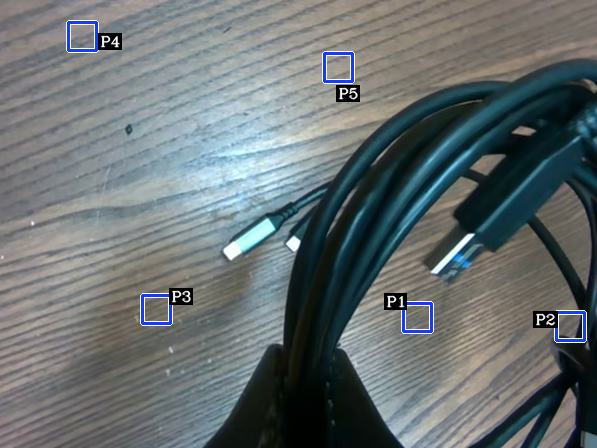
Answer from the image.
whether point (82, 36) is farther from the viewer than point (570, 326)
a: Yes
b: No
b
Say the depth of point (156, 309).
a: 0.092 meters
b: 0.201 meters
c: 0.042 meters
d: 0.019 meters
b
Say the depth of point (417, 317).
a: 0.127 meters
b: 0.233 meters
b
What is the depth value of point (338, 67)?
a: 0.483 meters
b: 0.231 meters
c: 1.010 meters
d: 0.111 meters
b
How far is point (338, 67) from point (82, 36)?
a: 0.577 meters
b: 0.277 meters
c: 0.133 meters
c
